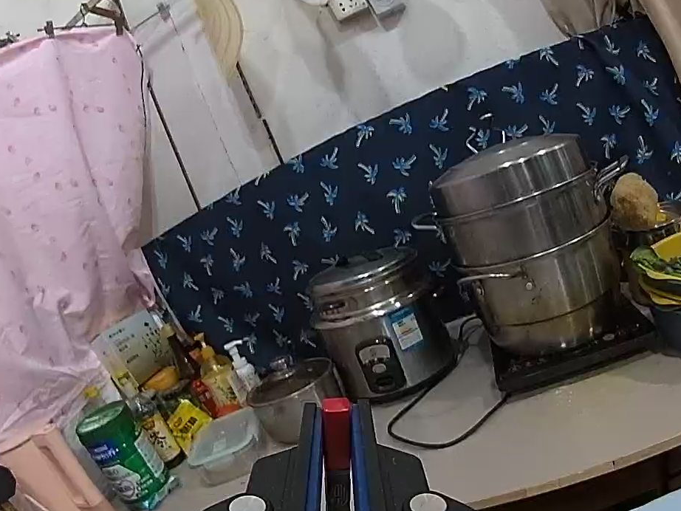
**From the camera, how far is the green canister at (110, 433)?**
30.3 in

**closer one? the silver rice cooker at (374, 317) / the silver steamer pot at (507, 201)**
the silver steamer pot

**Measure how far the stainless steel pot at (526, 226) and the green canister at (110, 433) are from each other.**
31.6 in

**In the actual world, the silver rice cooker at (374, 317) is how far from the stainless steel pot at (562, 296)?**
13.0 in

